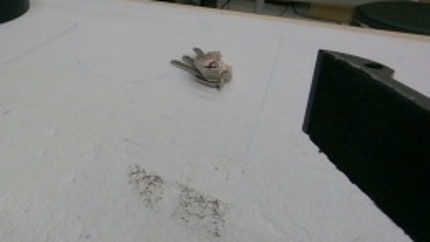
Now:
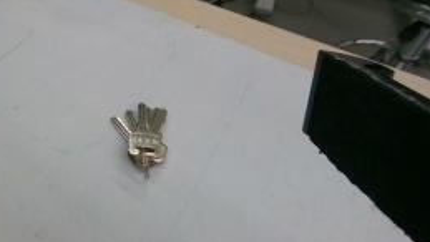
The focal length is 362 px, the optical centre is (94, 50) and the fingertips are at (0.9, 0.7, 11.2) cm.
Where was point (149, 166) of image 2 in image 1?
[219, 83]
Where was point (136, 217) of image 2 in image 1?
[222, 111]
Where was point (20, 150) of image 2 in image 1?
[94, 84]
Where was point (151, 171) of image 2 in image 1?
[222, 86]
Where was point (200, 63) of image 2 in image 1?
[234, 29]
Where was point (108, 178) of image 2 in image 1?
[184, 92]
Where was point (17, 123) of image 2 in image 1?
[84, 70]
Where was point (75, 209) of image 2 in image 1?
[162, 111]
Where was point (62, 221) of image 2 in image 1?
[153, 119]
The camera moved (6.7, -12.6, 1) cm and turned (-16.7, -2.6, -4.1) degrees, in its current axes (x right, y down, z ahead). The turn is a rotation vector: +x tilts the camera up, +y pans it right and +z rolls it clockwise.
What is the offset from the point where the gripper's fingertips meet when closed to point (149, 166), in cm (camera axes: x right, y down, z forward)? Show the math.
In image 1: (219, 83)
Lens distortion: small
With the camera's turn undone = (219, 83) rotated by (16.7, 2.6, 4.1) degrees = (241, -14)
Shift in y = -14 − 166 = -180 px
Pixels from centre = -14 − 50 = -64 px
Depth = (focal length × move down − pixels from centre × move ahead) / shift = (362 × (-12.6) − (-64) × 1) / (-180) = (-4561.2 − (-64)) / (-180) = -4497.2 / (-180) = 25.0 cm
Right of the camera = (x − centre x) × depth / focal length = (149 − 94) × 25.0 / 362 = 3.8 cm
Down from the camera = (y − centre y) × depth / focal length = (166 − 50) × 25.0 / 362 = 8.0 cm
Offset = (right, down, depth) − fingertips = (3.8, 8.0, 25.0) − (0.9, 0.7, 11.2) = (2.9, 7.3, 13.8) cm
If I closed now, would that point be between the fingertips? no
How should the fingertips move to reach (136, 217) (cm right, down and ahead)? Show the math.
In image 1: (222, 111)
Lens distortion: small
With the camera's turn undone = (222, 111) rotated by (16.7, 2.6, 4.1) degrees = (239, 15)
Shift in y = 15 − 217 = -202 px
Pixels from centre = 15 − 50 = -35 px
Depth = (focal length × move down − pixels from centre × move ahead) / shift = (362 × (-12.6) − (-35) × 1) / (-202) = (-4561.2 − (-35)) / (-202) = -4526.2 / (-202) = 22.4 cm
Right of the camera = (x − centre x) × depth / focal length = (136 − 94) × 22.4 / 362 = 2.6 cm
Down from the camera = (y − centre y) × depth / focal length = (217 − 50) × 22.4 / 362 = 10.3 cm
Offset = (right, down, depth) − fingertips = (2.6, 10.3, 22.4) − (0.9, 0.7, 11.2) = (1.7, 9.6, 11.2) cm
If I closed now, would that point be between the fingertips? no
